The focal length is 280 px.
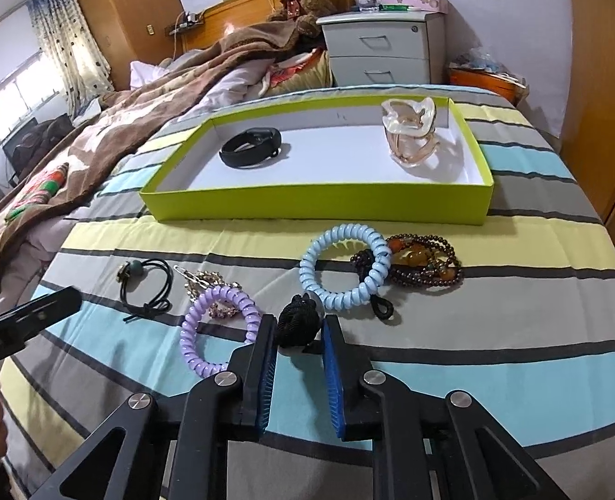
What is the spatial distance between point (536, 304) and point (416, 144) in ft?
0.452

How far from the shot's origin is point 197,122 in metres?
0.410

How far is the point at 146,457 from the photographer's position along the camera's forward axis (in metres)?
0.046

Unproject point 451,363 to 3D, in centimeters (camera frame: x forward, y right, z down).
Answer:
(11.7, 7.0, 5.4)

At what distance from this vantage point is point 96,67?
63.75 inches

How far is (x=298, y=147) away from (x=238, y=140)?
7.3cm

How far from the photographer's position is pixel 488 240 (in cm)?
15.5

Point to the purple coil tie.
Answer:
(220, 326)

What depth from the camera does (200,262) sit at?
19.5cm

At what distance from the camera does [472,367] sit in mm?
112

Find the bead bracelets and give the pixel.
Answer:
(427, 261)

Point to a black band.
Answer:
[251, 147]

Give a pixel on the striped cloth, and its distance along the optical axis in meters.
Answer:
(505, 386), 0.101 meters

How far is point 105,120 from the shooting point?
116.8cm

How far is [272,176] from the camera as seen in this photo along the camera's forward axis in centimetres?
23.9

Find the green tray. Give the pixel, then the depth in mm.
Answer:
(316, 206), 185 mm

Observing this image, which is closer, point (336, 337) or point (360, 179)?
point (336, 337)

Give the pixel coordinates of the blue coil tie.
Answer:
(344, 266)

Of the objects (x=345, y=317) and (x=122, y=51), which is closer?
(x=345, y=317)

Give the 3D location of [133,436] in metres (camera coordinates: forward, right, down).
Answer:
(0.047, -0.041, 0.044)

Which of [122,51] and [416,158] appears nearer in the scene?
[416,158]

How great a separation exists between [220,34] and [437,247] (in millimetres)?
2075

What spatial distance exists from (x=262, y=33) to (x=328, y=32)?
0.303m
